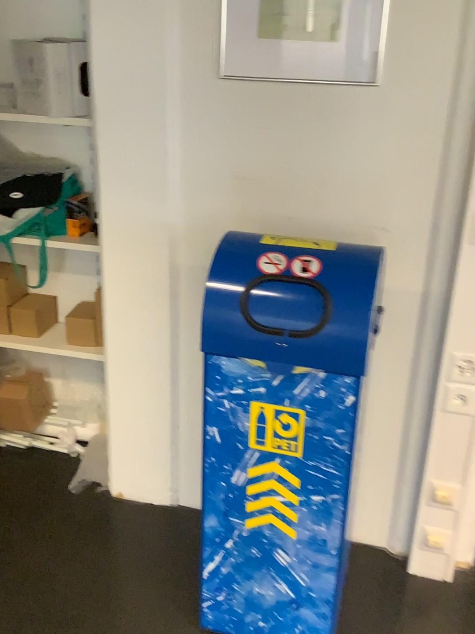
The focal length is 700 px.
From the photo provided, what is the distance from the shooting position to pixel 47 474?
2542 millimetres

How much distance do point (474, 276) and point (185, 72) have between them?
927 mm

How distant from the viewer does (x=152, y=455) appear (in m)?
2.34

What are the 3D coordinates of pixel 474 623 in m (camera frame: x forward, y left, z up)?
(2.01, -0.67, -0.86)

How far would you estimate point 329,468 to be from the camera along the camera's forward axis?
164cm

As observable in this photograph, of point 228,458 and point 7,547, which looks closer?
point 228,458

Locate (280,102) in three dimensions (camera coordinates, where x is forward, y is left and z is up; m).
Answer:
(1.83, -0.11, 0.56)

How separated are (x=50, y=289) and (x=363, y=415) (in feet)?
3.99

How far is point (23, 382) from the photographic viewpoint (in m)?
2.68

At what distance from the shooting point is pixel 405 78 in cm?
173

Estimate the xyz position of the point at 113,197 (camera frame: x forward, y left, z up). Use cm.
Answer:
(201, 36, 34)

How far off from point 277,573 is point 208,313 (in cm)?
72

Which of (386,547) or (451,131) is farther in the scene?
(386,547)

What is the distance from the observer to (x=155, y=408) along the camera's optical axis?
7.42 ft

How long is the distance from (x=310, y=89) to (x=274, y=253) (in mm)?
506

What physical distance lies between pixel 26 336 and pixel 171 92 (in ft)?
3.62

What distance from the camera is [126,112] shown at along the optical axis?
6.27 feet

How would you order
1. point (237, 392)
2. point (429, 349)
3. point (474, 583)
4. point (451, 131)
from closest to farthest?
point (237, 392) → point (451, 131) → point (429, 349) → point (474, 583)

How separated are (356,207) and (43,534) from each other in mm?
1418

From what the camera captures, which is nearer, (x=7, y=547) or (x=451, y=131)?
(x=451, y=131)

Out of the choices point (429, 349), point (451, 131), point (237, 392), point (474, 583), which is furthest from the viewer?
point (474, 583)

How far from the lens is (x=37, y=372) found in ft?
8.97

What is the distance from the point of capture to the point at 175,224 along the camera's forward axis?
201 centimetres
